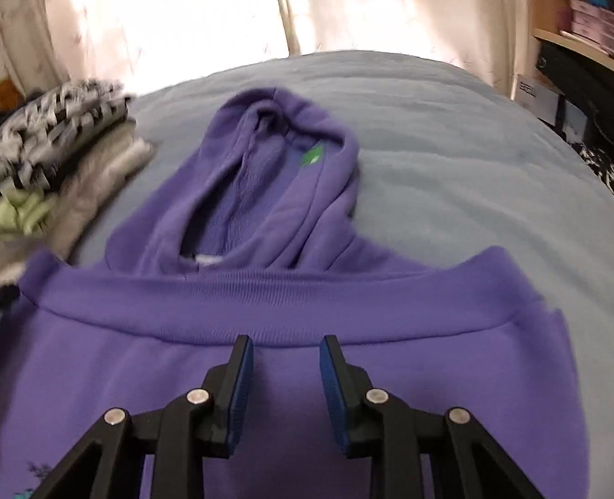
The distance between the lens and the point at (x=408, y=297) is 6.2 in.
The point at (x=408, y=297) and the point at (x=331, y=94) sit about 16.7 in from each other.
The segment joining the point at (x=340, y=321) and the point at (x=461, y=137) has a length of 12.9 in.
Along the camera's viewing axis, the point at (x=461, y=137) is 12.7 in out.
The point at (x=347, y=394) lies at roughly 3.0 in from the camera.
In camera coordinates, the point at (x=296, y=262) has a depth of 7.2 in.
In terms of distance to the camera, between the point at (x=340, y=321) and the point at (x=221, y=190) the larger belongs to the point at (x=221, y=190).
The straight-line distance between the point at (x=347, y=394) and the point at (x=296, y=262) is 4.5 in.
